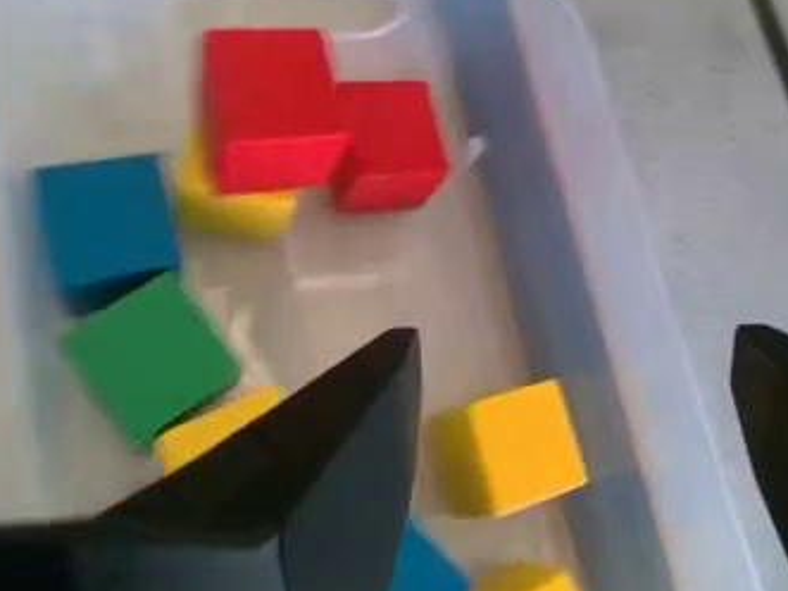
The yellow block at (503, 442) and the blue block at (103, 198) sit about 12 centimeters from each other.
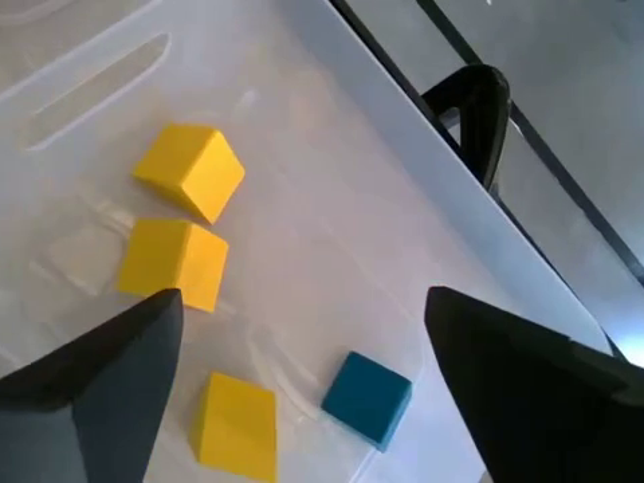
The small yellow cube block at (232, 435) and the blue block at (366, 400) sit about 6 centimeters from each other.
